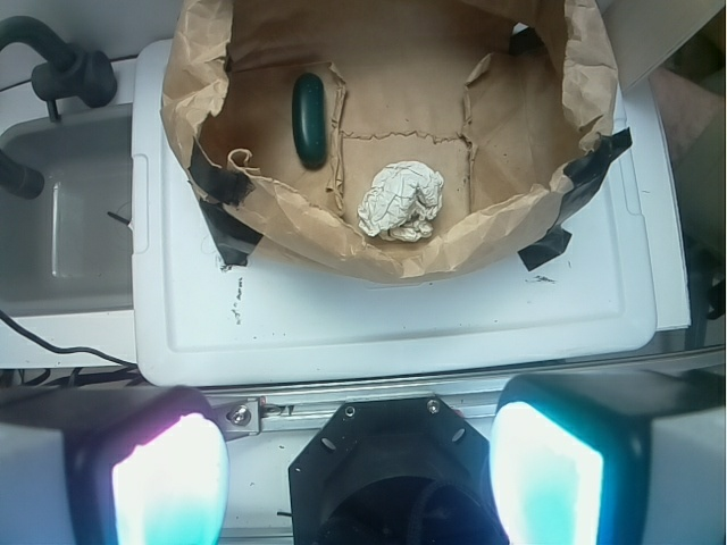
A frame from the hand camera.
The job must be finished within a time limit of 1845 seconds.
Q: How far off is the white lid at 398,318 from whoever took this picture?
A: 30.0 centimetres
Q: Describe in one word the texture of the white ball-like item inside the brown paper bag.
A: Crumpled
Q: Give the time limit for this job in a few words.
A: 1845 seconds
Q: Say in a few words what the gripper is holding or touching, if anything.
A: Nothing, it's empty
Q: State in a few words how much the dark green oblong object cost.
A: Can't tell from the photo
